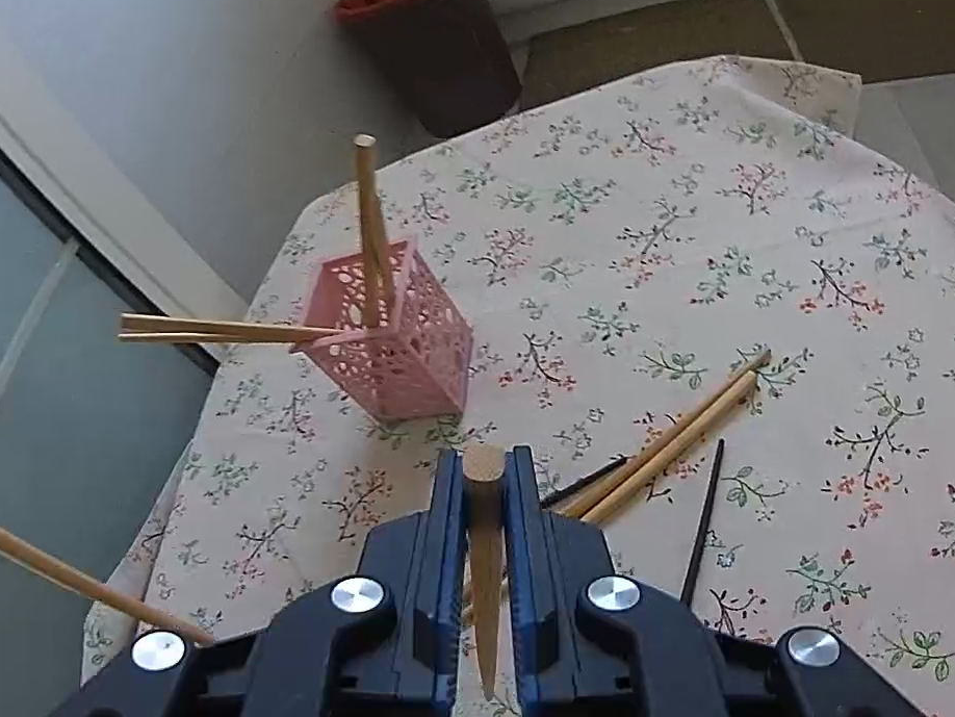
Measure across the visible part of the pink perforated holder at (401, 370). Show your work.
Actual size ≈ 12.5 cm
Edge pixels: (331, 258), (434, 414)
Apparent size = √((434 - 331)² + (414 - 258)²) = 187 px
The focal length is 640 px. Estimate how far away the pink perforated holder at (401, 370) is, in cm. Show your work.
Distance from the camera = focal length × actual size / apparent size = 640 × 12.5 / 187 = 42.8 cm
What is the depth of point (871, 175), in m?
0.399
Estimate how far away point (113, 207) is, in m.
0.501
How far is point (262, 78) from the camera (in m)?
0.879
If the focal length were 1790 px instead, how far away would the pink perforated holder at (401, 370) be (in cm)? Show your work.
Distance from the camera = focal length × actual size / apparent size = 1790 × 12.5 / 187 = 119.7 cm
